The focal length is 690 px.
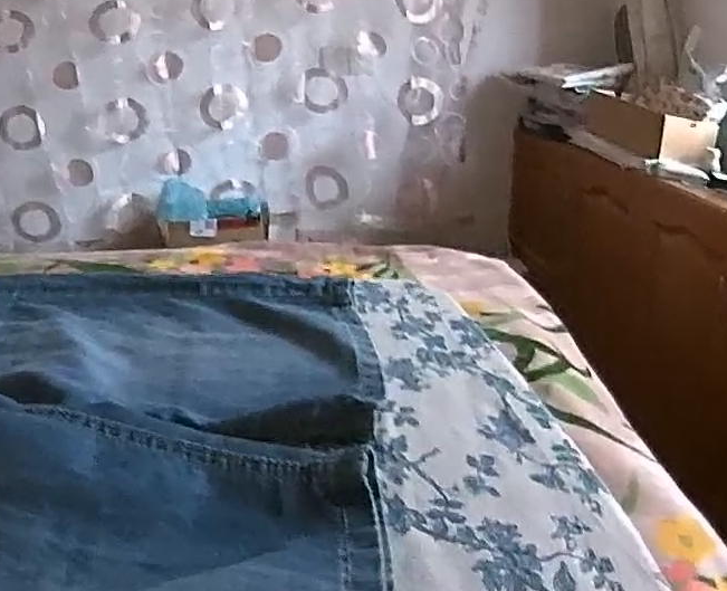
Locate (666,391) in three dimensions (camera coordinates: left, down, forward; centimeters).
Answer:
(-70.8, 18.4, 148.8)

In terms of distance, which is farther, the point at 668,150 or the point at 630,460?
the point at 668,150

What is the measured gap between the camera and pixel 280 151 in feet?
6.889

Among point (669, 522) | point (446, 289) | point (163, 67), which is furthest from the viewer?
point (163, 67)

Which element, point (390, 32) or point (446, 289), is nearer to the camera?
point (446, 289)

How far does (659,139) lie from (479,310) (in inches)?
30.45

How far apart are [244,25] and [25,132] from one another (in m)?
0.739

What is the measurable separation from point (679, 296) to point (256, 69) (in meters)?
1.328

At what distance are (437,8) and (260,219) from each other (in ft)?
2.847

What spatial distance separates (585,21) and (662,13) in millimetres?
368

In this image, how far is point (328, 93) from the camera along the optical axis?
2061 millimetres

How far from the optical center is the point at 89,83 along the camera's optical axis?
191.1 centimetres

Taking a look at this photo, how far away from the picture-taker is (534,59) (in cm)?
214.1

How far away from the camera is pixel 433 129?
212.9 cm

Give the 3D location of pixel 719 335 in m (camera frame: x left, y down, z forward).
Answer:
(-0.753, 0.047, 1.318)

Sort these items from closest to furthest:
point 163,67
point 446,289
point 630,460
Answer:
point 630,460 → point 446,289 → point 163,67

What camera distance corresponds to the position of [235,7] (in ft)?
6.375

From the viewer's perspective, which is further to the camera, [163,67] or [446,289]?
[163,67]

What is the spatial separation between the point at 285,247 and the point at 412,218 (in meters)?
0.720

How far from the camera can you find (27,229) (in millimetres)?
1994

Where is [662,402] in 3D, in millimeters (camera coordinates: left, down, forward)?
(-704, 210, 1495)

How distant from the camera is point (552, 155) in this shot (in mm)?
1997

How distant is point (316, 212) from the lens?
2152 millimetres
